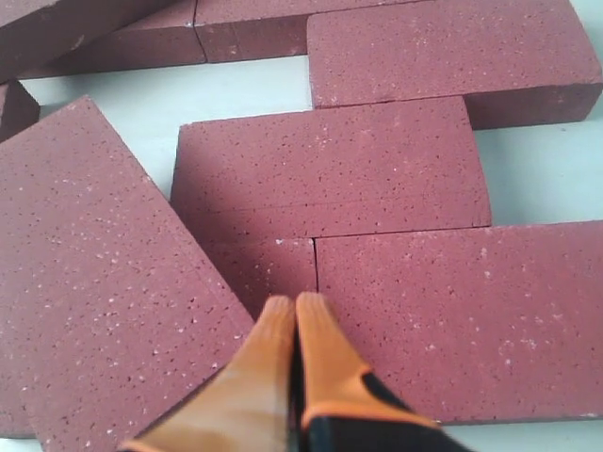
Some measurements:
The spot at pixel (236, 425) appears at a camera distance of six centimetres.
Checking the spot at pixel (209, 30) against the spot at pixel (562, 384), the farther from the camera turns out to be the spot at pixel (209, 30).
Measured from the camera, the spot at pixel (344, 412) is seven centimetres away.
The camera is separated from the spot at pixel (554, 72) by thirty-eight centimetres.
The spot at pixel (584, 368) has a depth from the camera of twenty-seven centimetres.
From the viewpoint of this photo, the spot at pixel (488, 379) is twenty-seven centimetres away.
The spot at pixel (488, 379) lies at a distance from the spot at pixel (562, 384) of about four centimetres.
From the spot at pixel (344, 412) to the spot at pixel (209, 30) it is forty-five centimetres.
